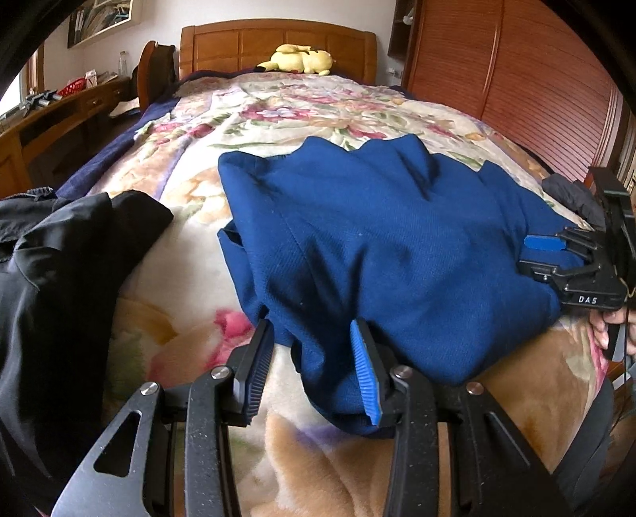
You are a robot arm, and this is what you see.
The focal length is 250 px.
Prompt: Q: distance between the yellow plush toy seen at x=299, y=59 and the surface at x=217, y=307? A rough figure will do.
Response: Roughly 159 cm.

Prompt: Q: distance between the surface at x=207, y=247 and the dark blue garment seen at x=389, y=246? A rough figure will do.
Response: Roughly 15 cm.

Prompt: Q: distance between the floral bed cover seen at x=278, y=102 and the surface at x=222, y=308? A rough figure will do.
Response: Roughly 73 cm.

